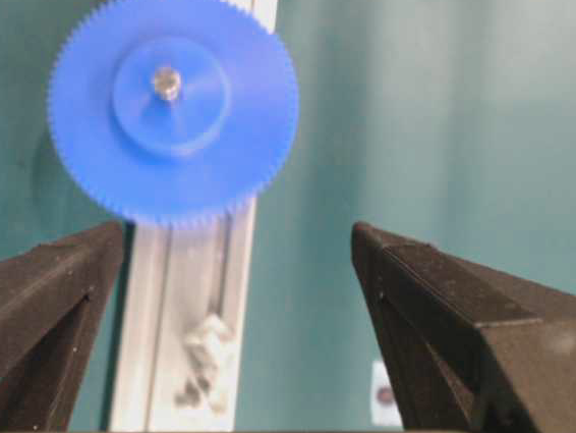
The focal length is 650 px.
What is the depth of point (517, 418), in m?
0.089
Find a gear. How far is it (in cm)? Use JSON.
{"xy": [172, 104], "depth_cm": 29.5}
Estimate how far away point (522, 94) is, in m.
0.377
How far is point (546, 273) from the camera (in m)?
0.349
